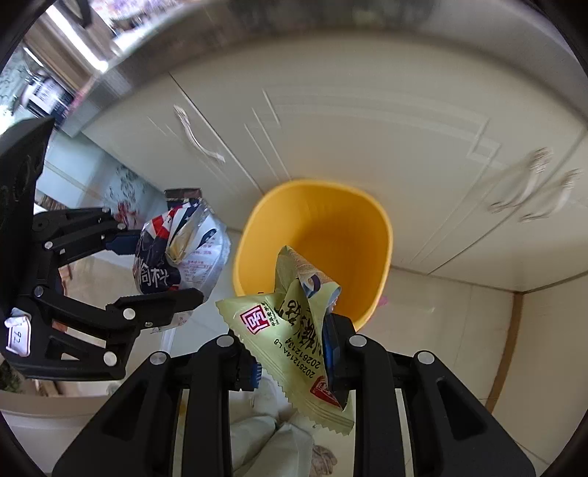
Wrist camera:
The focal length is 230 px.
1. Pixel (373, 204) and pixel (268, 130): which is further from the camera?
pixel (373, 204)
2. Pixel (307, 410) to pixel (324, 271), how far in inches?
16.9
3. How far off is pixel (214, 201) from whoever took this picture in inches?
22.7
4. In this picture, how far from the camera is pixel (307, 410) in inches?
2.6
